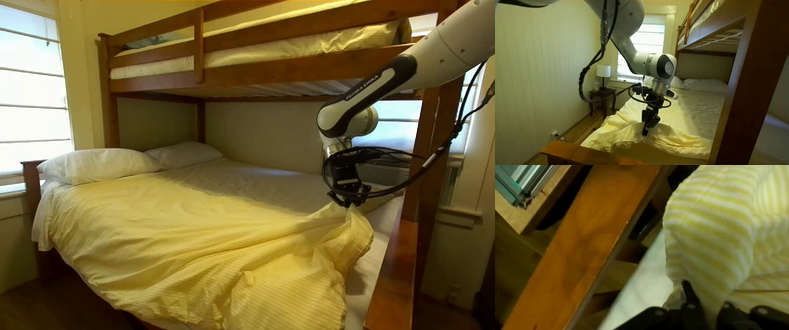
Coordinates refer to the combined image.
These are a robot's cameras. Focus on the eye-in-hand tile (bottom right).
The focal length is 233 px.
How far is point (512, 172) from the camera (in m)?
0.440
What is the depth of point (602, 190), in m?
0.232
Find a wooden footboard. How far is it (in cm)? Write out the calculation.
Pixel: (576, 263)
Edges: (547, 248), (598, 280)
Apparent size = √((598 - 547)² + (280 - 248)²) = 60 px
Physical size ≈ 6.6 cm
Depth = focal length · physical size / apparent size = 233 · 6.6 / 60 = 25.6 cm
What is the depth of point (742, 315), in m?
0.123
